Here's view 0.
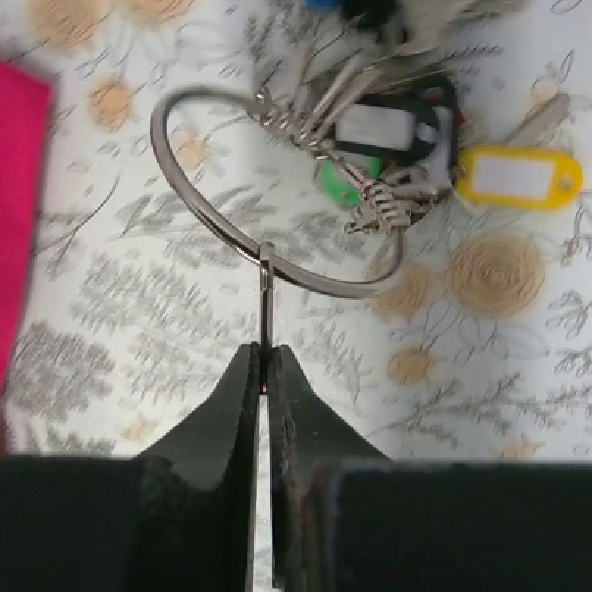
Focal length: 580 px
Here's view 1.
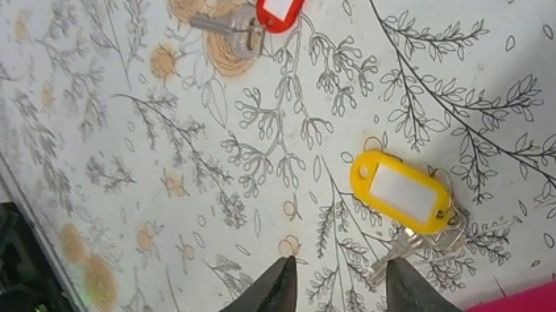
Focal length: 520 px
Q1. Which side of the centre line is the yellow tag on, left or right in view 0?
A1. right

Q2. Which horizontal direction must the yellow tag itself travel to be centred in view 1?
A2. left

